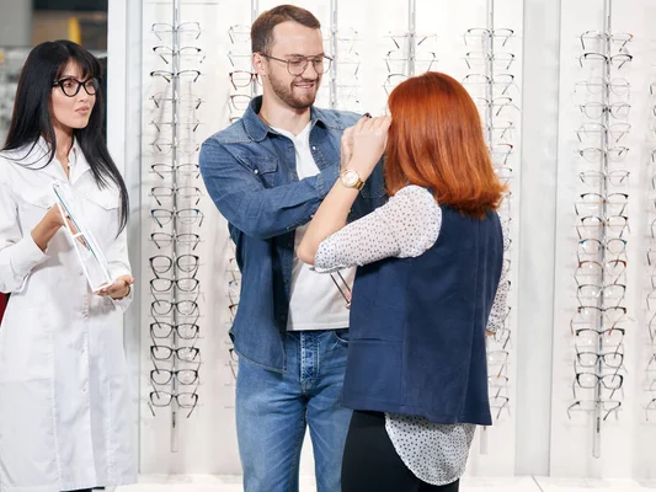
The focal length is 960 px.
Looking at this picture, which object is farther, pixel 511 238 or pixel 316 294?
pixel 511 238

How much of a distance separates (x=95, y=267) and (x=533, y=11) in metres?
2.54

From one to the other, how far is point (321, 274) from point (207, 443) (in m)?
2.18

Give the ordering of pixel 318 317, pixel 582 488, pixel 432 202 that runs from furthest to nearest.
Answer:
pixel 582 488
pixel 318 317
pixel 432 202

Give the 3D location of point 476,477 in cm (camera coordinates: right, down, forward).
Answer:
(72, 113, 464)

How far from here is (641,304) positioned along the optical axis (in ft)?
15.0

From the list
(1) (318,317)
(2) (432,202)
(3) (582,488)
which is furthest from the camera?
(3) (582,488)

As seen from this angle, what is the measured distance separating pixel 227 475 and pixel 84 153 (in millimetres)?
2113

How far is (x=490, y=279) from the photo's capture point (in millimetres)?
2347

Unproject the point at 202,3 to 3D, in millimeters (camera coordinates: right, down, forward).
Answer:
(-592, -1147, 4523)

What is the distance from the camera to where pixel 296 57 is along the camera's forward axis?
278 cm

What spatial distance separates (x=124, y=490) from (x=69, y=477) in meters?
1.46

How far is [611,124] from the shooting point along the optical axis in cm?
452

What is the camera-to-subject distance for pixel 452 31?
14.8ft

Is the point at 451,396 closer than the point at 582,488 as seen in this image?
Yes

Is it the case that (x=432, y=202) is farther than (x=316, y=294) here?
No

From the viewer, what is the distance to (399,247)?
2196mm

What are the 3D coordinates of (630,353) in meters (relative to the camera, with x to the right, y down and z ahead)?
(1.45, 0.52, 4.59)

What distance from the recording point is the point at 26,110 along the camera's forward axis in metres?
3.05

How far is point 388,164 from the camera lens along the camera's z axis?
2.31 m

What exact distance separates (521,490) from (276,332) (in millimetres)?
2253

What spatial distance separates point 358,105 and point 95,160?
170 cm

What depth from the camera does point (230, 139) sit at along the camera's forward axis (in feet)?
9.09
